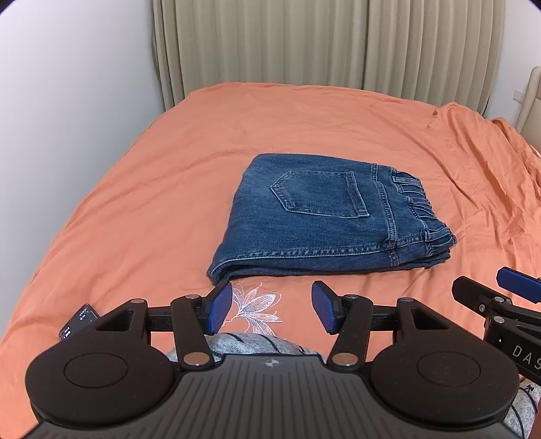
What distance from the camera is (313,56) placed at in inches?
46.92

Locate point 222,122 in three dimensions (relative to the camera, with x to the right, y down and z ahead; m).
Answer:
(-0.128, -0.279, 0.615)

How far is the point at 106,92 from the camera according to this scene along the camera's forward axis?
2.657ft

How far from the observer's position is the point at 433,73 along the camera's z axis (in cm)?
111.9

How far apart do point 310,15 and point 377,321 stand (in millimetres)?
1538

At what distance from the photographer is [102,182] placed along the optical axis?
0.422m

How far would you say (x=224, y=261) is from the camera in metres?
0.296

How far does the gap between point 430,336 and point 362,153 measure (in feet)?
1.734

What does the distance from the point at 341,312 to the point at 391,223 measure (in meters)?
0.258

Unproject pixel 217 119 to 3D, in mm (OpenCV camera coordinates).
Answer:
(-148, -299, 632)

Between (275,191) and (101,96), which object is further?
(101,96)

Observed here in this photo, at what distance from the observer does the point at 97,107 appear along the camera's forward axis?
2.563 feet

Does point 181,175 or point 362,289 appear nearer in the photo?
point 362,289

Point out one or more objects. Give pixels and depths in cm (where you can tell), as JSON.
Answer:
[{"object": "dark phone", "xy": [78, 321], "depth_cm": 24.2}, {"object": "white wall", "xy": [68, 84]}, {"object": "orange bed sheet", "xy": [151, 189], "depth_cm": 42.0}]

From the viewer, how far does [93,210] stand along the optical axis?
37.2cm

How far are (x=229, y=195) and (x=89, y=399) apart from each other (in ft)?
1.273

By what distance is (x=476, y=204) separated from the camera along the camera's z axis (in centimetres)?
42.0

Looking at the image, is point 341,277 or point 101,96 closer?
point 341,277
